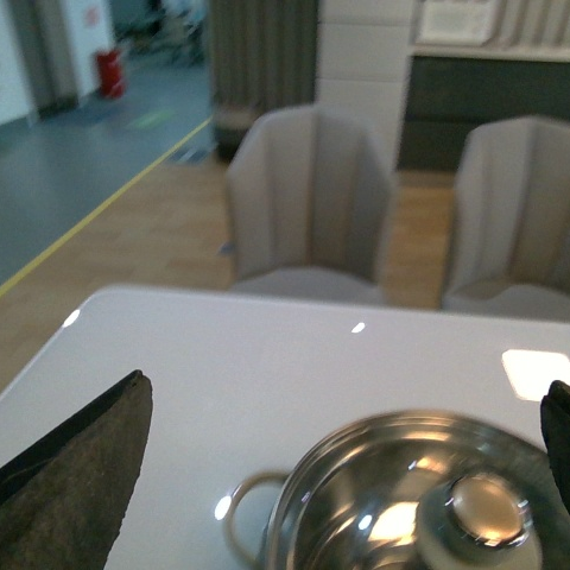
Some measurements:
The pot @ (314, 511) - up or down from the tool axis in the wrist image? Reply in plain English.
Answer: Should be down.
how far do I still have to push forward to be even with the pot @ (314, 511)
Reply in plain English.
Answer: 5.5 inches or so.
